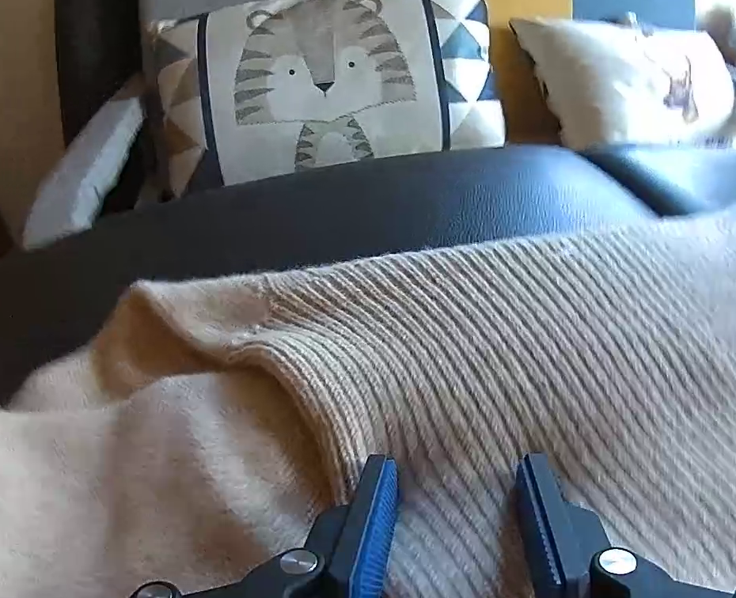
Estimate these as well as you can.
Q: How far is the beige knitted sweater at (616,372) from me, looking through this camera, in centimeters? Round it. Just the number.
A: 13
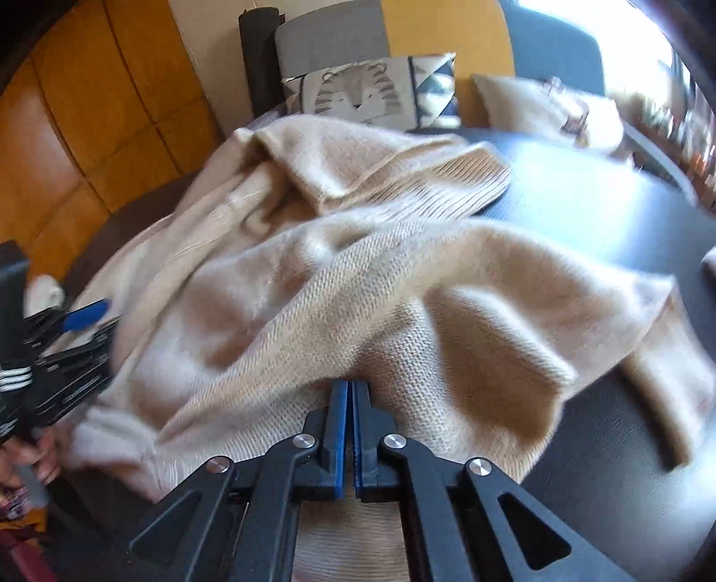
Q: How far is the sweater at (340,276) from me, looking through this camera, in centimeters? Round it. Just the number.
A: 11
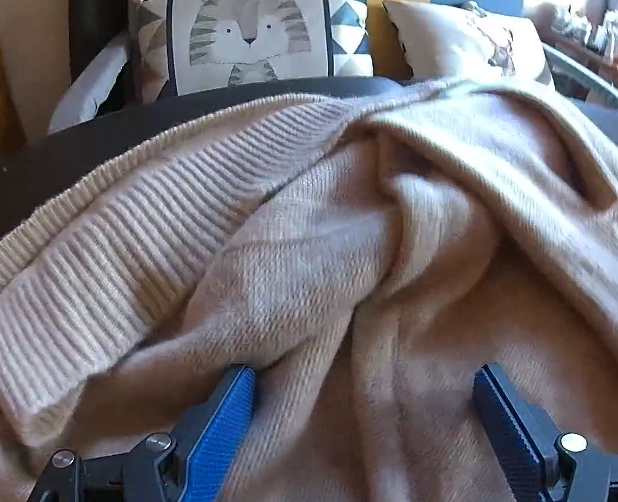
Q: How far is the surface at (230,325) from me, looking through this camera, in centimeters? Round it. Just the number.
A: 11
